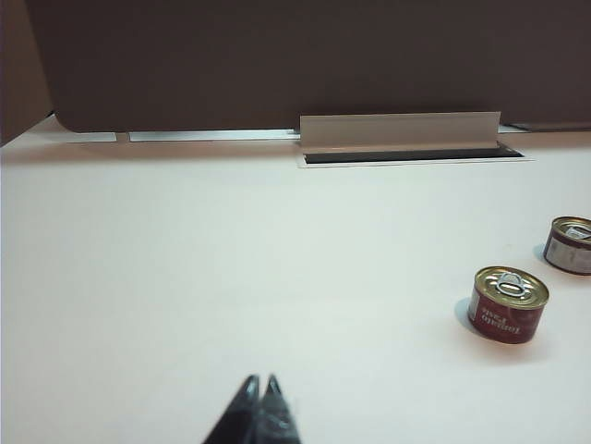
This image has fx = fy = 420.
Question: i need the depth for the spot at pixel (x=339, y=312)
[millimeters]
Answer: 362 mm.

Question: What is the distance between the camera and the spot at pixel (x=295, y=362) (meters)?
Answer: 0.31 m.

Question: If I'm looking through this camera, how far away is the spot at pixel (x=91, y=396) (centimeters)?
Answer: 29 cm.

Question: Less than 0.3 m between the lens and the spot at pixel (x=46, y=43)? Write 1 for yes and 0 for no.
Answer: 0

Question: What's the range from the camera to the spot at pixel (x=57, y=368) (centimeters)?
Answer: 31 cm.

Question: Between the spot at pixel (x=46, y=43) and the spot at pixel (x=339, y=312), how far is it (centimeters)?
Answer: 65 cm.

